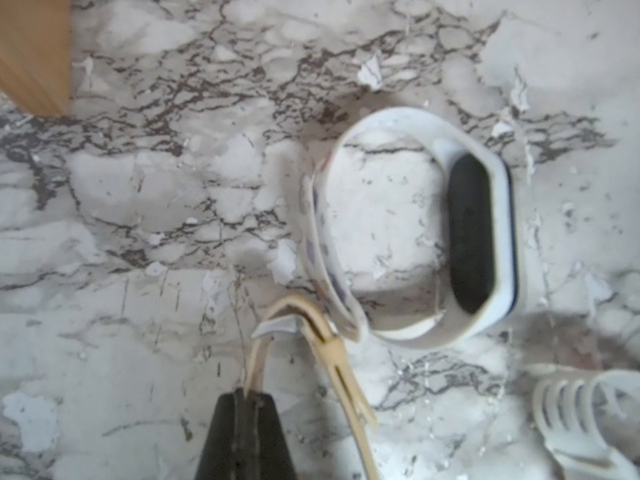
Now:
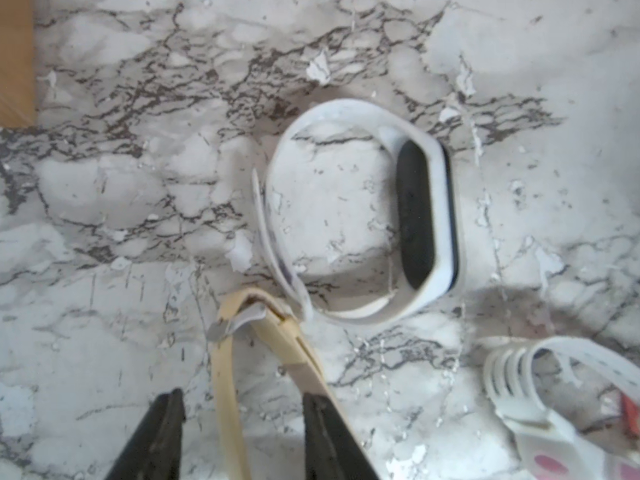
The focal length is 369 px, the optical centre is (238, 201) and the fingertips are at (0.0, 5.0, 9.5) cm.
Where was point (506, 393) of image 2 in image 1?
[560, 426]
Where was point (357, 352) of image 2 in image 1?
[401, 375]
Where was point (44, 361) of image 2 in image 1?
[70, 371]
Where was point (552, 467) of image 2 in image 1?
out of view
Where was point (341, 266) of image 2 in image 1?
[387, 283]
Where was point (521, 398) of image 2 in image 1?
[578, 433]
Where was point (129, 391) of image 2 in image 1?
[160, 407]
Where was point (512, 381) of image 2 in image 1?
[568, 415]
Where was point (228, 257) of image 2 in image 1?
[270, 268]
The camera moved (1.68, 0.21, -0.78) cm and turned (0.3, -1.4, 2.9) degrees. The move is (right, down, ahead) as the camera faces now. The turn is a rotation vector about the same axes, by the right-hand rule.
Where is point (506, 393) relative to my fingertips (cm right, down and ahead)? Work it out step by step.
In image 1: (560, 426)
Lens distortion: small
Corrected for the turn = (560, 426) rotated by (-0.3, 1.4, -2.9) degrees = (589, 417)
Disparity in x = 589 − 506 = 83 px
Pixels from centre = 589 − 238 = 351 px
Depth = (focal length × move right − pixels from centre × move ahead) / disparity = (369 × 1.68 − 351 × (-0.78)) / 83 = (619.92 − (-273.78)) / 83 = 893.7 / 83 = 10.8 cm
Right of the camera ≈ 7.9 cm
Down from the camera ≈ 5.3 cm
Offset = (right, down, depth) − fingertips = (7.9, 5.3, 10.8) − (0.0, 5.0, 9.5) = (7.9, 0.3, 1.3) cm
Would closing now pinch that exact spot? no
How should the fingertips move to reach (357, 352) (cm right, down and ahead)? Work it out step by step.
In image 1: (401, 375)
Lens distortion: small
Corrected for the turn = (401, 375) rotated by (-0.3, 1.4, -2.9) degrees = (421, 371)
Disparity in x = 421 − 357 = 64 px
Pixels from centre = 421 − 238 = 183 px
Depth = (focal length × move right − pixels from centre × move ahead) / disparity = (369 × 1.68 − 183 × (-0.78)) / 64 = (619.92 − (-142.74)) / 64 = 762.66 / 64 = 11.9 cm
Right of the camera ≈ 3.8 cm
Down from the camera ≈ 4.6 cm
Offset = (right, down, depth) − fingertips = (3.8, 4.6, 11.9) − (0.0, 5.0, 9.5) = (3.8, -0.4, 2.4) cm
Would closing now pinch that exact spot? no
